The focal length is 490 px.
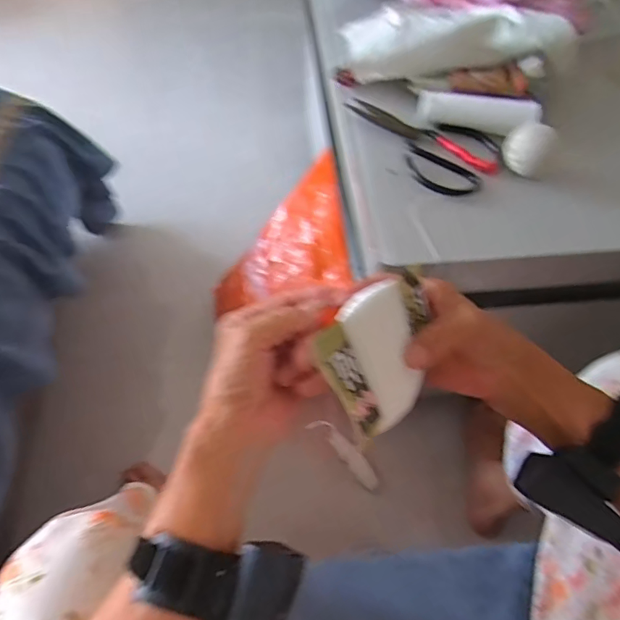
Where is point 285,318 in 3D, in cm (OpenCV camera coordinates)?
(-1.7, 0.6, 33.2)

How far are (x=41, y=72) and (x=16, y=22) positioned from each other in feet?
0.53

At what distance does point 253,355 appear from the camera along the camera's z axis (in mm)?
316

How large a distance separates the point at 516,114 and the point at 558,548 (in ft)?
1.45

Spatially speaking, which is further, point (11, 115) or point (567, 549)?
point (11, 115)

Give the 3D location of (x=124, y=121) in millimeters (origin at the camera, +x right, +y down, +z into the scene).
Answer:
(-698, -712, 1850)

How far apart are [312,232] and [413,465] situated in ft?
1.32

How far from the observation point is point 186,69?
1.73 metres

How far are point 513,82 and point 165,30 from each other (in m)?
1.48

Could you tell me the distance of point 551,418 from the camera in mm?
350

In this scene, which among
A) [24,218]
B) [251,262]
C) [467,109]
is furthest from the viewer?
[251,262]

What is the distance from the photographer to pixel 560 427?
0.35 m

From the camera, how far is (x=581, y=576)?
0.41 metres

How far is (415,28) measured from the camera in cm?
59.0

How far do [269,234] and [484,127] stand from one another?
0.33 metres

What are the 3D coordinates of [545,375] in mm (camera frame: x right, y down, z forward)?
(170, 47, 353)

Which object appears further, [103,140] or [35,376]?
[103,140]

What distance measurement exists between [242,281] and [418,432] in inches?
14.27

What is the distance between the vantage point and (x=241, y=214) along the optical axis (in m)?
1.87

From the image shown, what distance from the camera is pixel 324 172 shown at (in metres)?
0.70

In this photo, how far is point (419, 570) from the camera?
518 mm

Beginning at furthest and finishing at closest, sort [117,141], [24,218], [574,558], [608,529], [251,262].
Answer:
1. [117,141]
2. [251,262]
3. [24,218]
4. [574,558]
5. [608,529]
